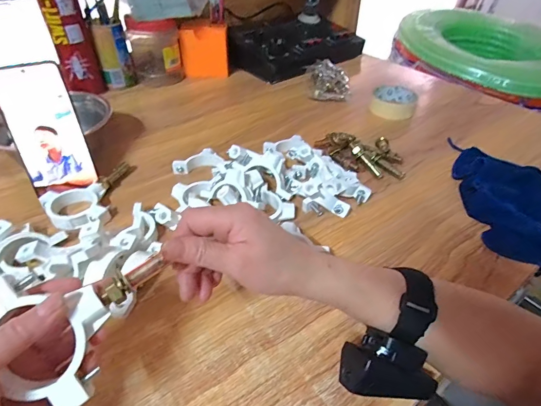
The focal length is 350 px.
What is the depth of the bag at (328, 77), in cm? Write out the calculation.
Opposite edges: (309, 79), (349, 79)
True span ≈ 8.3 cm
Span in the image = 349 - 309 = 40 px
Depth = focal length × true span / span in the image = 350 × 8.3 / 40 = 72.6 cm
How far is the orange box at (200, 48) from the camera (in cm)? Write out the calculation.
Opposite edges: (203, 19), (203, 78)
True span ≈ 13.1 cm
Span in the image = 78 - 19 = 59 px
Depth = focal length × true span / span in the image = 350 × 13.1 / 59 = 77.7 cm
